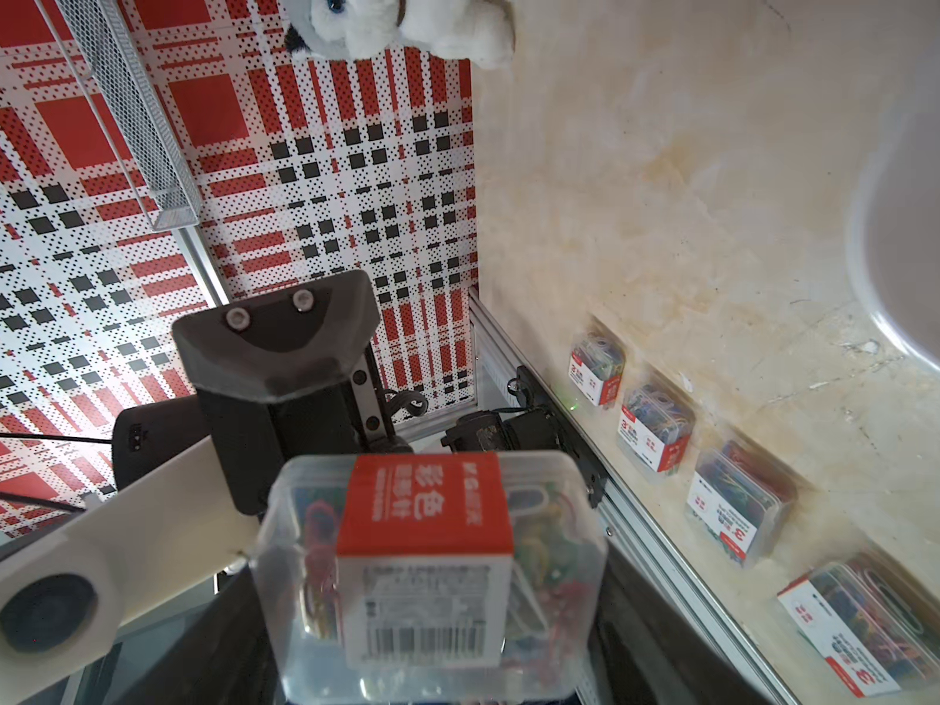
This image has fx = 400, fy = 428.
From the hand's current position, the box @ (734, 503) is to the right.
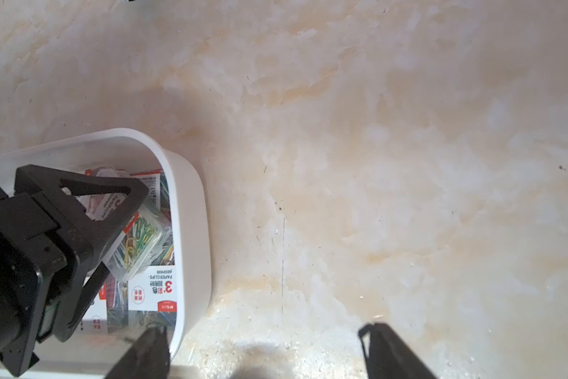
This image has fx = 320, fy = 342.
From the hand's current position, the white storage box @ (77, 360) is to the left.
